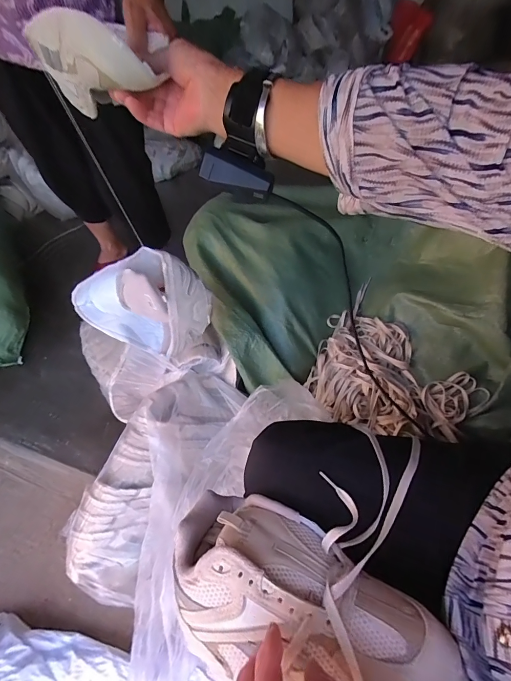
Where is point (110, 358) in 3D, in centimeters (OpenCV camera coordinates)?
(-34.5, 4.3, 82.3)

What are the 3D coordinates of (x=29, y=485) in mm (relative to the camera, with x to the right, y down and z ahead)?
(-533, 342, 813)

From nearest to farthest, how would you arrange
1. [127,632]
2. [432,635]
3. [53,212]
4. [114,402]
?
[432,635], [127,632], [114,402], [53,212]

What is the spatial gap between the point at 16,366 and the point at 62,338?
170 mm

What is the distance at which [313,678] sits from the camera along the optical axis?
21.9 cm

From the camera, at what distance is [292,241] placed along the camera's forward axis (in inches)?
31.10

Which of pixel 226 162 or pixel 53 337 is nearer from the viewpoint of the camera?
pixel 226 162

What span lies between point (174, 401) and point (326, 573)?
1.535ft

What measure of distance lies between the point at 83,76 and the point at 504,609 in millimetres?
590

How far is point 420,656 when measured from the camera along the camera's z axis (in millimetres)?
243

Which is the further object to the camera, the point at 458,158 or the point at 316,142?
the point at 316,142

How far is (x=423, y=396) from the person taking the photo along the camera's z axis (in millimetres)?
693

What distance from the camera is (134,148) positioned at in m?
0.782

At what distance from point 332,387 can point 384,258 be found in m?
0.382

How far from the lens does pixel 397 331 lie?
0.734 meters

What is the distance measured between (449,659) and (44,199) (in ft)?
6.023

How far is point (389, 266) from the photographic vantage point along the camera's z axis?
88.4cm

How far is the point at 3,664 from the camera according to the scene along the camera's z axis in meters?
0.546

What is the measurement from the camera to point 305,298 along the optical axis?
78.6cm

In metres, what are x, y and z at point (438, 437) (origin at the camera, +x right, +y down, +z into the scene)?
(0.365, 0.193, 0.690)

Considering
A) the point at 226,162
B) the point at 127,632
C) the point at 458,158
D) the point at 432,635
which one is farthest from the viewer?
the point at 127,632

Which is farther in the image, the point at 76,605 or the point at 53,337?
the point at 53,337

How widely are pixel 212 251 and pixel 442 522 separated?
658 millimetres
